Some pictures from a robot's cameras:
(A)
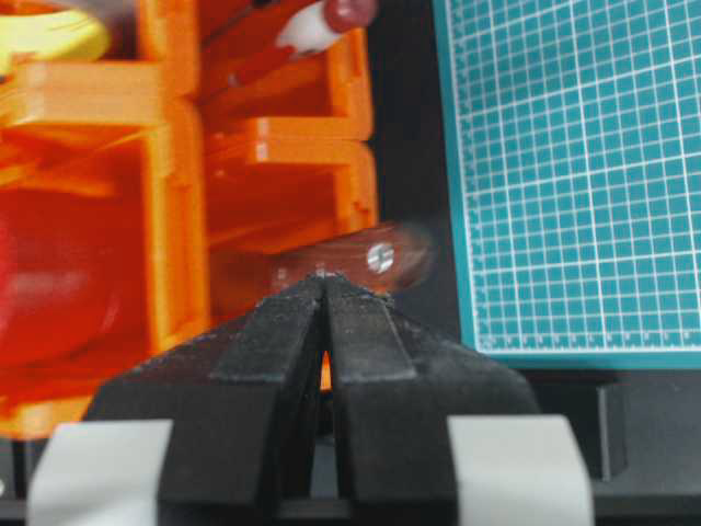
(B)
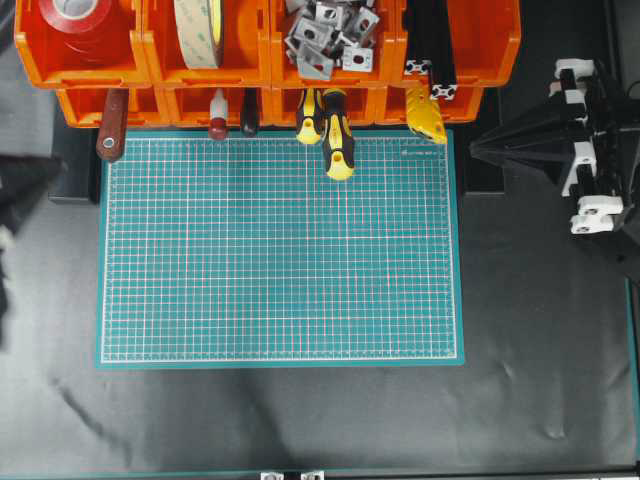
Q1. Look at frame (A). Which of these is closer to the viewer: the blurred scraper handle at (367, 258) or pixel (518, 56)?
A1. blurred scraper handle at (367, 258)

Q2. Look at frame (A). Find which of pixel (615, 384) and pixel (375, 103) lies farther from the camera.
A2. pixel (375, 103)

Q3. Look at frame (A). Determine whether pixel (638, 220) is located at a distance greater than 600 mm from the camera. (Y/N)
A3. N

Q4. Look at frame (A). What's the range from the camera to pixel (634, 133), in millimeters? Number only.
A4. 380

